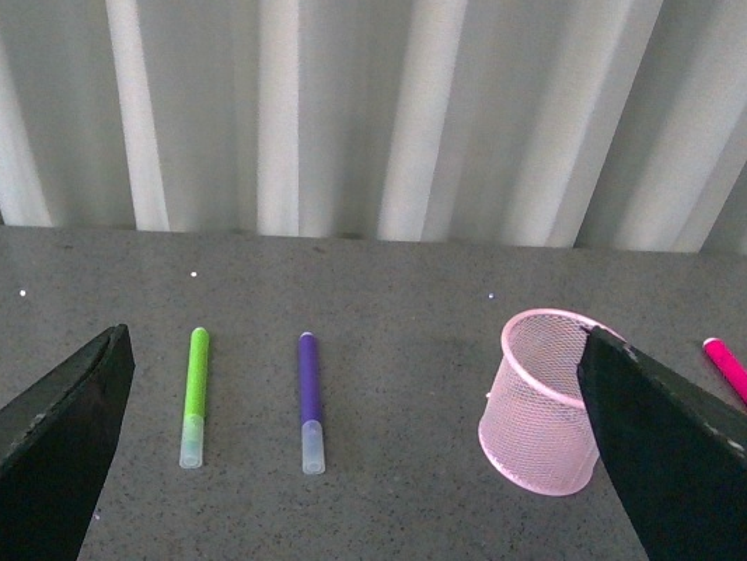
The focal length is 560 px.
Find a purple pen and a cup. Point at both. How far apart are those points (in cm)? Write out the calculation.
Purple pen: pixel (309, 400), depth: about 43.8 cm
Cup: pixel (544, 403), depth: about 34.4 cm
Offset across the image: about 14.6 cm
Depth offset = 43.8 - 34.4 = 9.4 cm
Distance = sqrt(offset across the image^2 + depth offset^2) = sqrt(14.6^2 + 9.4^2) = 17.4 cm
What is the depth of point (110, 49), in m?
0.57
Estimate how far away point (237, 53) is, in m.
0.58
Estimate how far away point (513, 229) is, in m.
0.68
